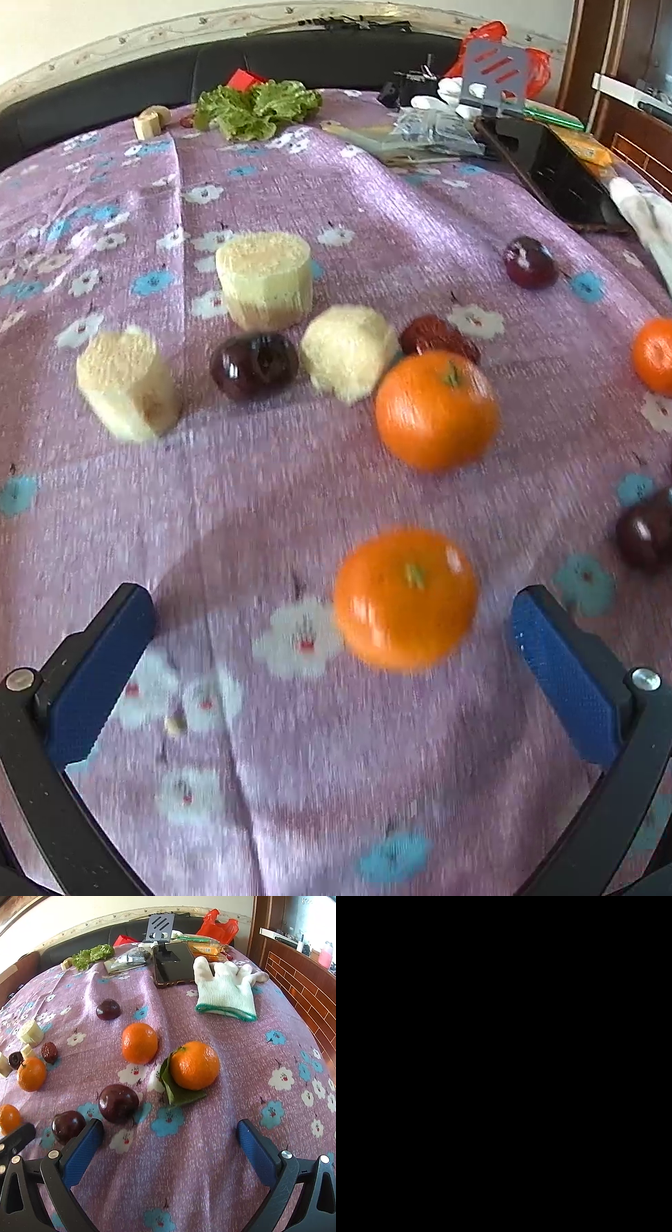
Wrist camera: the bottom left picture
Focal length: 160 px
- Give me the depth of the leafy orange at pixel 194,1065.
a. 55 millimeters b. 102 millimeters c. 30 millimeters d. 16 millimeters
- b
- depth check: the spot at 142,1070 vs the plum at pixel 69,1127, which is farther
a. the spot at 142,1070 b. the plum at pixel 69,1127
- a
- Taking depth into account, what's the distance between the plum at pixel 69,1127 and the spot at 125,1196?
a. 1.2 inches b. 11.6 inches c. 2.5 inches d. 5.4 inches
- c
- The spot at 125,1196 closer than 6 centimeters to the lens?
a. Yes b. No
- b
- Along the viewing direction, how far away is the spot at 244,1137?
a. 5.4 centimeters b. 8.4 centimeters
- b
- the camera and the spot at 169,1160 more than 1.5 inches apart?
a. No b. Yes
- b
